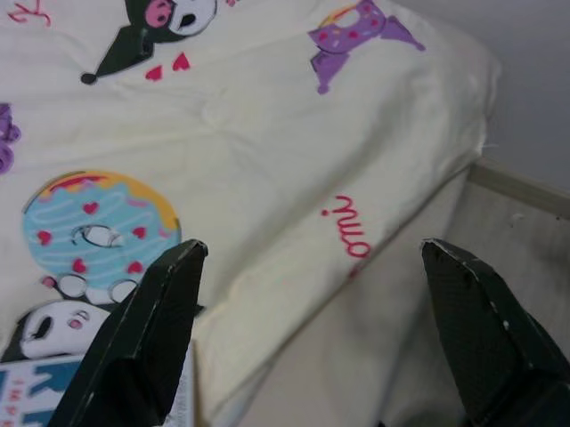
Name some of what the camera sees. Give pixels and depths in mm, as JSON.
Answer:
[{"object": "booklet", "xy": [44, 397], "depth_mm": 297}]

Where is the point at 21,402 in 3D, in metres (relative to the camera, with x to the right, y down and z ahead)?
(-0.215, 0.152, 0.294)

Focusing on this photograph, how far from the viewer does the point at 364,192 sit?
0.351m

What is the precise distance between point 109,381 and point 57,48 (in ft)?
1.596

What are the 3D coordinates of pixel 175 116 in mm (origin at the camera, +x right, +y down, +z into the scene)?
(-118, -104, 380)

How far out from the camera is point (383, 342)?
1.175 ft

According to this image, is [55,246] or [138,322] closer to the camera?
[138,322]

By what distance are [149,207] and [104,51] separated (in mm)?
228

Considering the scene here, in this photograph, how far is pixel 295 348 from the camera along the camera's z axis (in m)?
0.352

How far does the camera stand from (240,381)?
31.3 cm

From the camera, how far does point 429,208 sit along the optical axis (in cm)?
40.5

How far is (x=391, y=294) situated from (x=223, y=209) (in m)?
0.191

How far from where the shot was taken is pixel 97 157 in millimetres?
356

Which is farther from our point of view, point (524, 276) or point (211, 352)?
point (524, 276)

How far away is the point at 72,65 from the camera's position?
42.0cm

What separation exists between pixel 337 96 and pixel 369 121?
1.55 inches

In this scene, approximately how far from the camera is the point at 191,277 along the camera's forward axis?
0.322 ft

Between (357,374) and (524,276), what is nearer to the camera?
(357,374)
